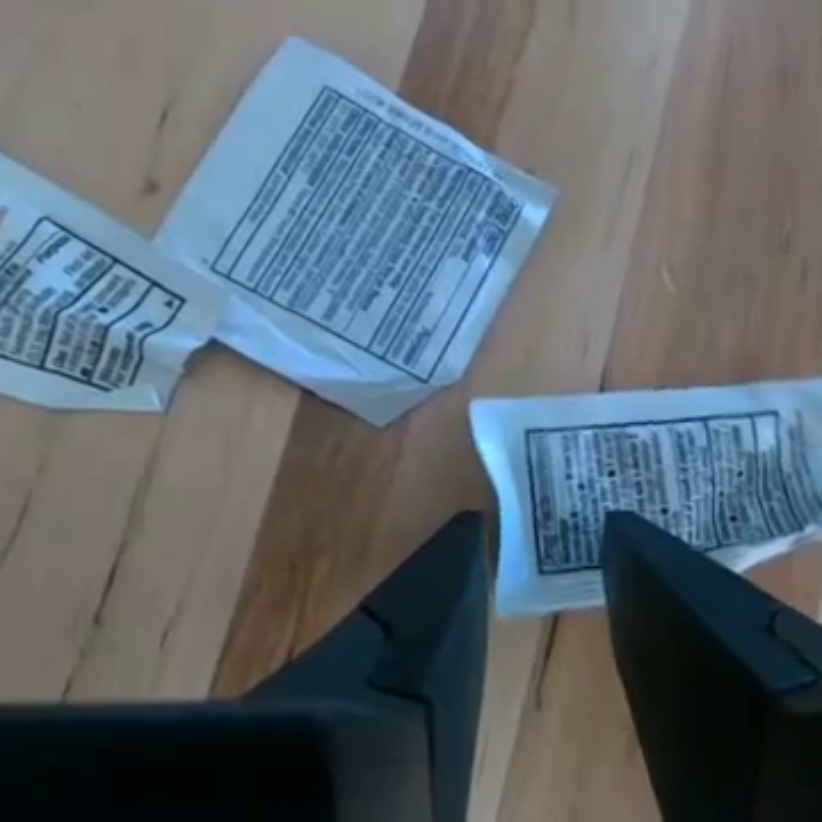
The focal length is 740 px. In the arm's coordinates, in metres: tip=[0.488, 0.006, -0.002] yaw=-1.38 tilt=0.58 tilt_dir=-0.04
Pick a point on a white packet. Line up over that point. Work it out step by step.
White packet: pixel (681, 485)
Spot straight below the gripper: (553, 537)
Error right in the picture ≈ 0.021 m
Error up in the picture ≈ 0.008 m
Picture right, in the arm's axes = (cos(yaw), sin(yaw)) = (cos(-1.38), sin(-1.38)) = (0.190, -0.982)
Picture up, in the arm's axes = (-sin(yaw), cos(yaw)) = (0.982, 0.190)
Move = error right * picture right + error up * picture up = 0.021 * (0.190, -0.982) + 0.008 * (0.982, 0.190) = (0.012, -0.019) m
Target = tip + move = (0.488, 0.006) + (0.012, -0.019) = (0.500, -0.013) m
Distance to move = sqrt(0.012^2 + (-0.019)^2) = 0.022 m
Lined up already (within 0.02 m)? 0.022 >= 0.02, so no
